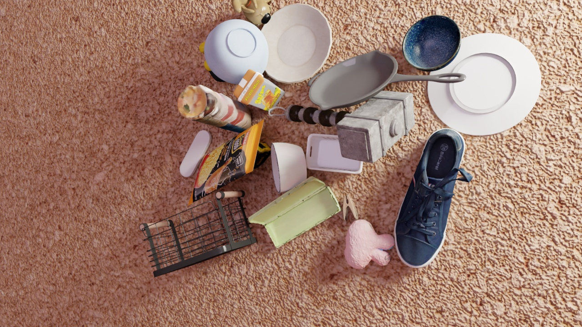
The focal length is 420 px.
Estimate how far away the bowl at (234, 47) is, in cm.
94.2
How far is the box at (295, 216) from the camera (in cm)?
96.0
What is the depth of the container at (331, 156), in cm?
93.0
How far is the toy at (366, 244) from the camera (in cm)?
89.9
